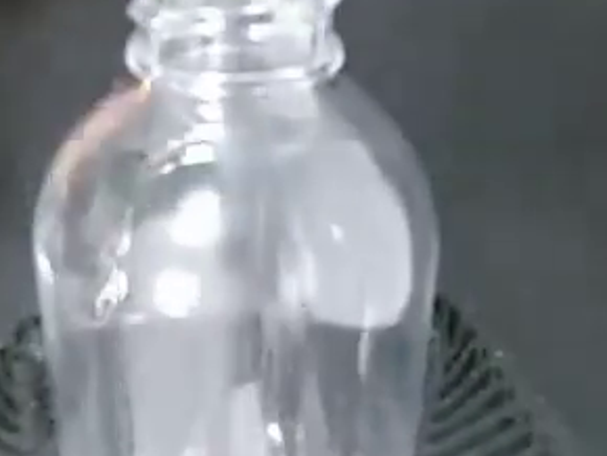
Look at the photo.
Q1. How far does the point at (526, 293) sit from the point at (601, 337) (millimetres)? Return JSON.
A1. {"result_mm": 21}

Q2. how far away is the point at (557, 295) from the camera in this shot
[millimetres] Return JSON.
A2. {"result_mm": 221}

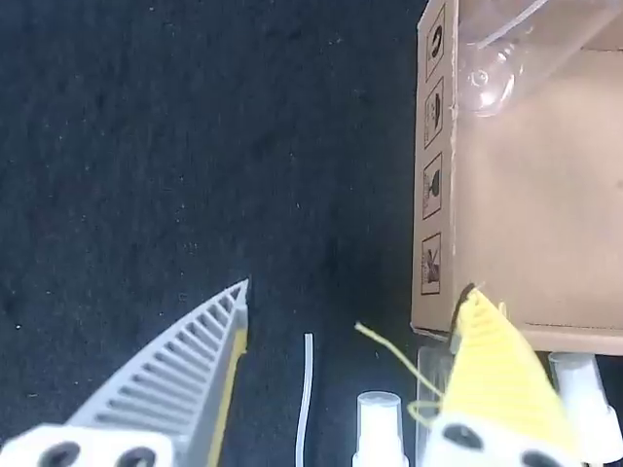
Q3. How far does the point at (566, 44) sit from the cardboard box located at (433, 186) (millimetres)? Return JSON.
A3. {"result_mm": 110}

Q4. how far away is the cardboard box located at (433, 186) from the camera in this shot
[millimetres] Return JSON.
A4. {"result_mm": 176}

